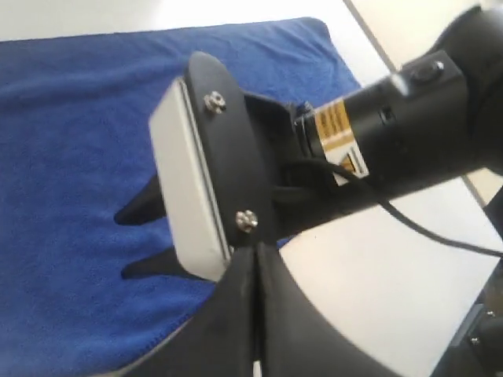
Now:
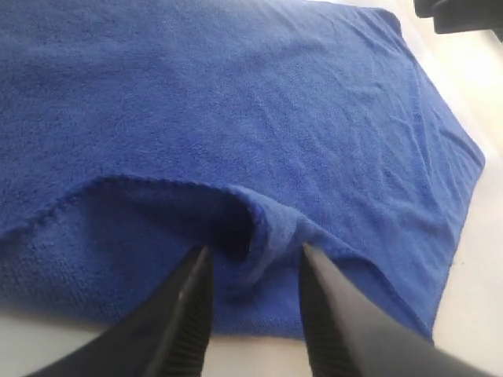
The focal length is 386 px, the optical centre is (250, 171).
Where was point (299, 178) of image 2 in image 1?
[133, 172]
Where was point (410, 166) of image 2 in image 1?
hidden
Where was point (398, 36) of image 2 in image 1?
[322, 39]
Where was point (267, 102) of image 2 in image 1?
[120, 120]
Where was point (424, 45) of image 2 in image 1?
[366, 45]
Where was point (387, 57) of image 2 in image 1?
[294, 66]
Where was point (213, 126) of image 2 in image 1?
[58, 141]
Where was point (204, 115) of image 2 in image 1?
[52, 134]
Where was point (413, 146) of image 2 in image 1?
hidden
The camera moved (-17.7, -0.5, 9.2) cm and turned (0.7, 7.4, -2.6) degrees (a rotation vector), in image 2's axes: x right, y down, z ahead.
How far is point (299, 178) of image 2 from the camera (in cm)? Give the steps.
Match in image 1: (133, 172)
Lens distortion: small
Corrected for the turn = (133, 172) rotated by (-0.7, -7.4, 2.6) degrees = (76, 170)
Parallax in x = 76 − 299 = -223 px
Pixels from centre = 76 − 250 = -174 px
Depth = (focal length × move right − pixels from centre × move ahead) ÷ parallax = (386 × (-17.7) − (-174) × 9.2) ÷ (-223) = (-6832.2 − (-1600.8)) ÷ (-223) = -5231.4 ÷ (-223) = 23.5 cm
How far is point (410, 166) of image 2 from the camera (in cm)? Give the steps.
Match in image 1: hidden, so can't triangulate
Estimated depth ≈ 36.2 cm
